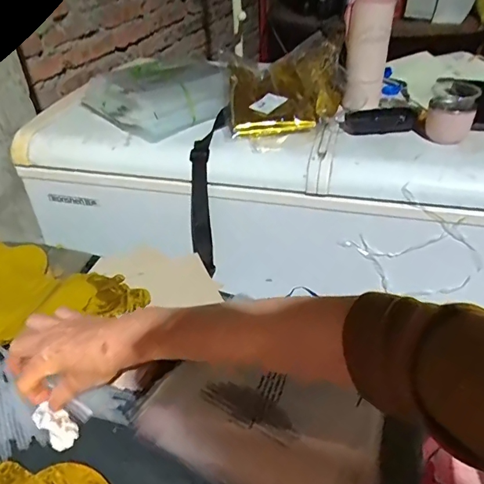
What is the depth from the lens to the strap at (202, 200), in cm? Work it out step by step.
Edge pixels: (226, 106), (209, 274)
True size across the view ≈ 28.8 cm
Apparent size = √((226 - 209)² + (274 - 106)²) = 169 px
Focal length ≈ 450 px
Distance = focal length · true size / apparent size = 450 · 28.8 / 169 = 76.7 cm
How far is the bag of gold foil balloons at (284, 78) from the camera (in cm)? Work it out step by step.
Edge pixels: (223, 117), (344, 71)
True size across the view ≈ 22.0 cm
Apparent size = √((344 - 223)² + (117 - 71)²) = 129 px
Distance = focal length · true size / apparent size = 450 · 22.0 / 129 = 76.7 cm
